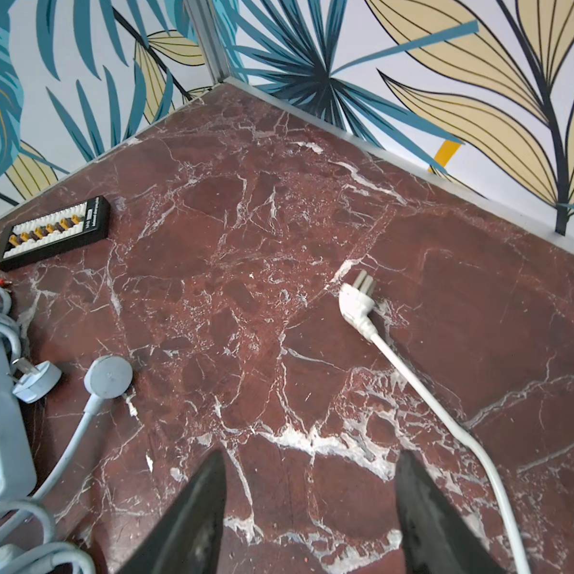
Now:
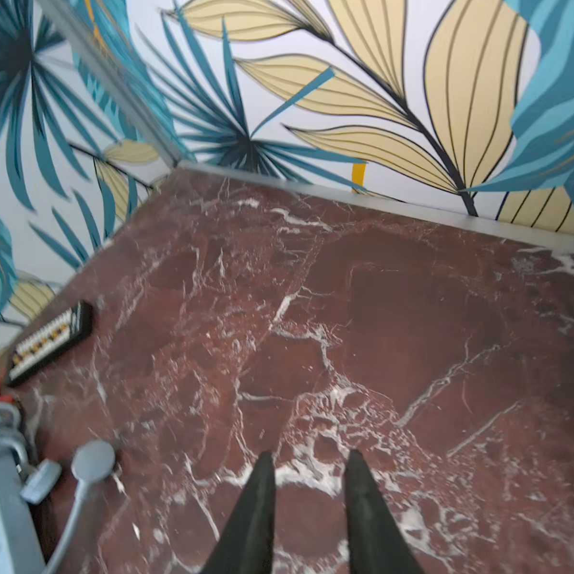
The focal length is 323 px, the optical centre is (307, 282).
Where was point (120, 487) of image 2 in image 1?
[132, 412]
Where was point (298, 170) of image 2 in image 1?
[372, 128]
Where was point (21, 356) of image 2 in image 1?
[20, 239]
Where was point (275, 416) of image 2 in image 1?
[325, 382]
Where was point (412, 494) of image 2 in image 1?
[474, 500]
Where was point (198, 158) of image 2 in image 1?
[251, 80]
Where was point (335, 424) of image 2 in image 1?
[394, 408]
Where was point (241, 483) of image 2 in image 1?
[280, 443]
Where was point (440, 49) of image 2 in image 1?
out of view
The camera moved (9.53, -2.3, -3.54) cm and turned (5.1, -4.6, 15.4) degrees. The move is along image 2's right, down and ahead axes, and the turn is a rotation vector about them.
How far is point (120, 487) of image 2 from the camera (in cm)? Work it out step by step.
Match in image 1: (132, 412)
Lens distortion: small, but non-square pixels can throw off triangulation
Depth: about 33.6 cm
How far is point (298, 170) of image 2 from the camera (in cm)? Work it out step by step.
Match in image 1: (372, 128)
Lens distortion: small, but non-square pixels can throw off triangulation
Depth: about 52.1 cm
